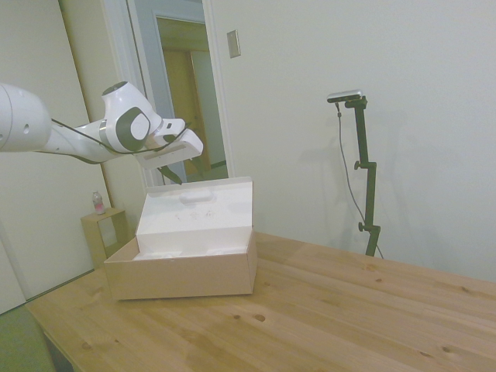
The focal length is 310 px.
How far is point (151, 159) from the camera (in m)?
0.870
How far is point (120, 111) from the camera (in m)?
0.684
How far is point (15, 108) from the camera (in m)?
0.462
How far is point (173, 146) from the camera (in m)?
0.831
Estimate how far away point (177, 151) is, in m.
0.839
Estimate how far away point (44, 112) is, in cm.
50.7
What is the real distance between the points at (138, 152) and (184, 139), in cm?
15.5
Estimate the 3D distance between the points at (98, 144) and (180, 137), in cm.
19.0
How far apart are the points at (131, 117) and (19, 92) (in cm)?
22.5
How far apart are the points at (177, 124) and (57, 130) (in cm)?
26.7
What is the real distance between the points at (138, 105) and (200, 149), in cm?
19.1
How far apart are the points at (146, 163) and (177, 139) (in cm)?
14.8
